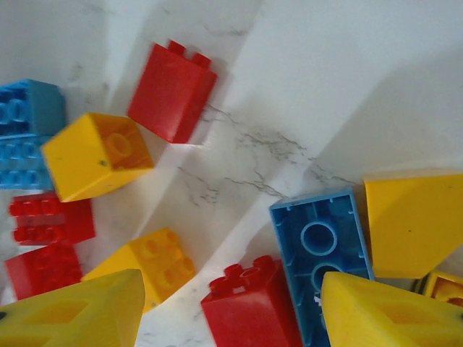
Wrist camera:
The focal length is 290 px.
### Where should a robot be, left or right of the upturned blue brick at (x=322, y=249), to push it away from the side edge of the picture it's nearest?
Right

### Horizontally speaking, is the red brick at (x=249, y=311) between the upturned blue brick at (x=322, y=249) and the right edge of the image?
No

